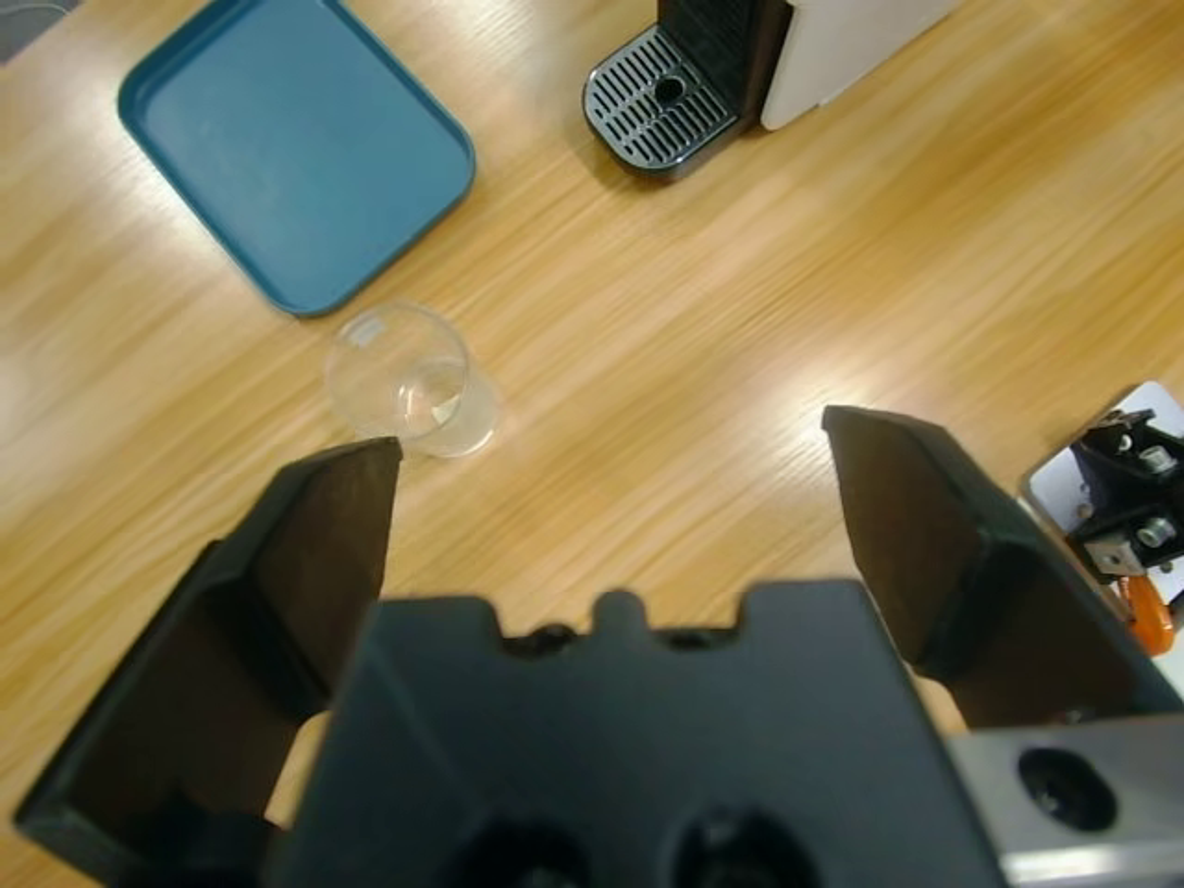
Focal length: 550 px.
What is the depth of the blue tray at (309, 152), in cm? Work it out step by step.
Real size ≈ 17.2 cm
Opposite edges: (201, 217), (389, 55)
Apparent size = √((389 − 201)² + (217 − 55)²) = 248 px
Distance = focal length × real size / apparent size = 550 × 17.2 / 248 = 38.1 cm
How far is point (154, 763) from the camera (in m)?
0.061
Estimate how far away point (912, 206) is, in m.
0.360
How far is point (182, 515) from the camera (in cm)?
36.2
